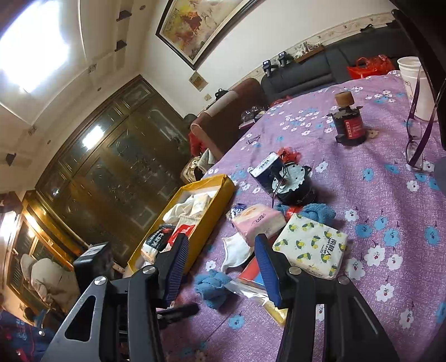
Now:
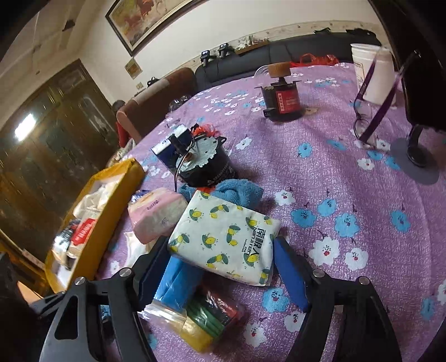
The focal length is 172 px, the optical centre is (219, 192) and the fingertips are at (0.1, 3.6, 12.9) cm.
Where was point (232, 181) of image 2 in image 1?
[314, 206]
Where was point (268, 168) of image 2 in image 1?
[341, 190]
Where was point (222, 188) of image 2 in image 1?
[307, 210]
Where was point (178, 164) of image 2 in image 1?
[274, 187]
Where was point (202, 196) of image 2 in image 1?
[297, 217]
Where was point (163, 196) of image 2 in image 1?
[266, 212]
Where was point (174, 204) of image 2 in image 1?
[275, 218]
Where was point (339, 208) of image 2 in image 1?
[388, 224]
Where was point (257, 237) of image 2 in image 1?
[330, 244]
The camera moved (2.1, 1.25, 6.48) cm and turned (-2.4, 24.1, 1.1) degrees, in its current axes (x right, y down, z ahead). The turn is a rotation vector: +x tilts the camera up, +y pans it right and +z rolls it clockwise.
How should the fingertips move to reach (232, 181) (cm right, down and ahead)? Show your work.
Same point in image 1: (314, 206)
Lens distortion: too large to triangulate
Estimated depth ≈ 15.7 cm
Right of the camera = (x − centre x) × depth ÷ focal length = (232 − 219) × 15.7 ÷ 172 = 1.2 cm
Down from the camera = (y − centre y) × depth ÷ focal length = (181 − 192) × 15.7 ÷ 172 = -1.0 cm
Offset = (right, down, depth) − fingertips = (1.2, -1.0, 15.7) − (0.1, 3.6, 12.9) = (1.1, -4.6, 2.8) cm
Between the fingers? no
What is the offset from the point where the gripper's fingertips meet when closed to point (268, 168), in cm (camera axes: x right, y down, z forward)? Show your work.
Same point in image 1: (341, 190)
Lens distortion: too large to triangulate
Estimated depth ≈ 19.3 cm
Right of the camera ≈ 5.7 cm
Down from the camera ≈ -2.8 cm
Offset = (right, down, depth) − fingertips = (5.7, -2.8, 19.3) − (0.1, 3.6, 12.9) = (5.6, -6.4, 6.4) cm
Between the fingers? no
